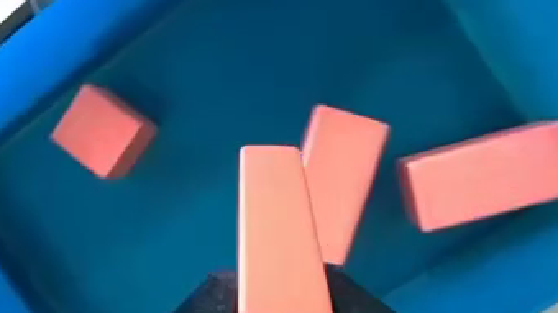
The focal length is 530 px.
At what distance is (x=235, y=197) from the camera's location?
9.88 inches

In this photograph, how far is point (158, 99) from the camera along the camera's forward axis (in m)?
0.249

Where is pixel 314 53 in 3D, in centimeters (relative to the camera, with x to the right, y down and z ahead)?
(1.5, -4.6, 24.8)

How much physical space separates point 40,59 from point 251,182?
140mm

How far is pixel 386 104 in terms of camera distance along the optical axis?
0.815 ft

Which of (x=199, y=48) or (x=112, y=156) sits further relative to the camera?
(x=199, y=48)

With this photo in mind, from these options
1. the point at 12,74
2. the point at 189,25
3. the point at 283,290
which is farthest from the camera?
the point at 189,25

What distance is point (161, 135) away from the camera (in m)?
0.250

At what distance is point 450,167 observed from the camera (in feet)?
0.719

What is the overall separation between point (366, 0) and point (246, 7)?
0.174ft

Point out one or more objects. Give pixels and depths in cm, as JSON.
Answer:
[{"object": "orange-red bar", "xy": [281, 290], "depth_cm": 8.5}]

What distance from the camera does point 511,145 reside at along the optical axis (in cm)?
21.9

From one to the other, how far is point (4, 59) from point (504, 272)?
21.2 cm

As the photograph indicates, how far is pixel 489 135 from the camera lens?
226mm

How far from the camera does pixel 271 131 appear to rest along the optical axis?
0.249 m

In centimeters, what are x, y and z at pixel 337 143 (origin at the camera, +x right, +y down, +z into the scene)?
(2.3, -0.5, 21.8)

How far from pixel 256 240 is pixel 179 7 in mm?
176
